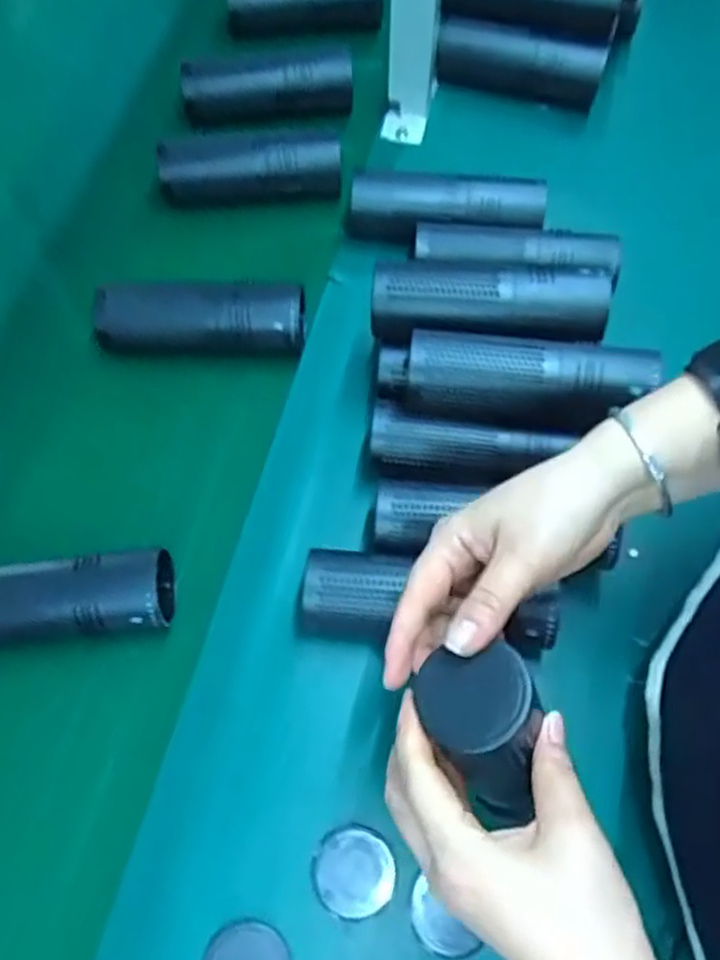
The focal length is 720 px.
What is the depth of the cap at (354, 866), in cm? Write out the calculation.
Edge pixels: (353, 824), (353, 921)
Physical span ~ 5.8 cm
Span in pixels = 921 - 824 = 97 px
Distance from the camera = focal length * physical span / span in pixels = 720 * 5.8 / 97 = 43.1 cm
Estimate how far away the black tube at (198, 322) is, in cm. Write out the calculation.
Edge pixels: (93, 317), (304, 320)
Physical span ~ 16.7 cm
Span in pixels = sqrt((304 - 93)**2 + (320 - 317)**2) = 211 px
Distance from the camera = focal length * physical span / span in pixels = 720 * 16.7 / 211 = 57.0 cm
